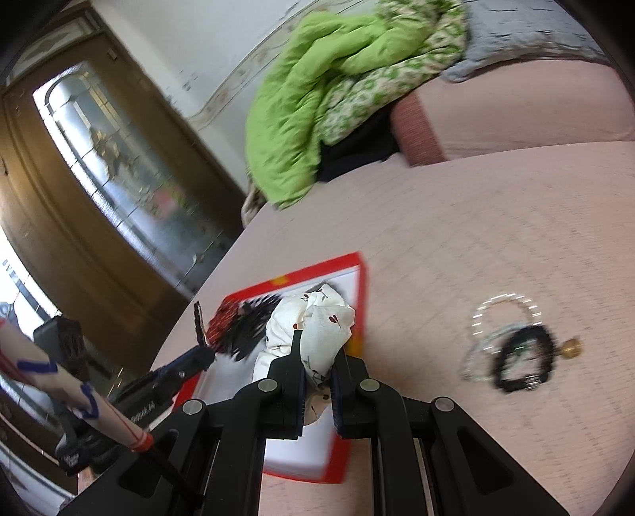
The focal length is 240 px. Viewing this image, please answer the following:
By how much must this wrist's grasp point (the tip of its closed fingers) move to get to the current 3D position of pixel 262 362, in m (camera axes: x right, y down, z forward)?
(-0.033, 0.019, 0.014)

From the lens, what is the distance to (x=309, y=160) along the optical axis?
0.629 m

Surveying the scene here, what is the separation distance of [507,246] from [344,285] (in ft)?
0.696

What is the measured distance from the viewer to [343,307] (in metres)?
0.124

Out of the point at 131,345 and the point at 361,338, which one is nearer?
the point at 361,338

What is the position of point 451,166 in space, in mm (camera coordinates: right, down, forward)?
(276, -216, 399)

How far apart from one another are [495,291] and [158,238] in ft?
3.537

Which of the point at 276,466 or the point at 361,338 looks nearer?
the point at 276,466

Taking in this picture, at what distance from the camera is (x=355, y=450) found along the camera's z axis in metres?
0.161

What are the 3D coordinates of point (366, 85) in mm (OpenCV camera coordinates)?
(124, -443, 439)

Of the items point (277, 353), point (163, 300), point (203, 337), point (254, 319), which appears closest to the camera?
point (277, 353)

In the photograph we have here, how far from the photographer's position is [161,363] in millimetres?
483

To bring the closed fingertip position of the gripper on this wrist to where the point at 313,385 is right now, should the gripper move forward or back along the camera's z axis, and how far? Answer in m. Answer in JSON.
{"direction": "back", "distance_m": 0.034}

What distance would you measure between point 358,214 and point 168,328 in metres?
0.872

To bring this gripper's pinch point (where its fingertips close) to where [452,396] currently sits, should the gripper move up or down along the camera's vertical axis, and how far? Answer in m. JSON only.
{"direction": "down", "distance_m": 0.060}

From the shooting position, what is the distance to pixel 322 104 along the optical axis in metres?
0.556

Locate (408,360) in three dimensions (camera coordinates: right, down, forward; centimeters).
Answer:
(8.6, 7.8, 20.1)

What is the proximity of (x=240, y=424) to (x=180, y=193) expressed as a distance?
1128mm

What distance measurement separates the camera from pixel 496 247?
0.721 ft

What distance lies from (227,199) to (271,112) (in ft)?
1.981

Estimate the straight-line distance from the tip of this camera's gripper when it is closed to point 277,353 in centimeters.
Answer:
3.0

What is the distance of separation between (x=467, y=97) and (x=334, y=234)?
1.376ft

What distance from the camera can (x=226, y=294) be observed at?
1.689 ft

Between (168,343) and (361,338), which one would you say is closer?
(361,338)

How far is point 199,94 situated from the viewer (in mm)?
860

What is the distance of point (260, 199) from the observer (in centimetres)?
85.6

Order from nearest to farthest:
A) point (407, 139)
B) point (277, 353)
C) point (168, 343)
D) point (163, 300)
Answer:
point (277, 353)
point (407, 139)
point (168, 343)
point (163, 300)
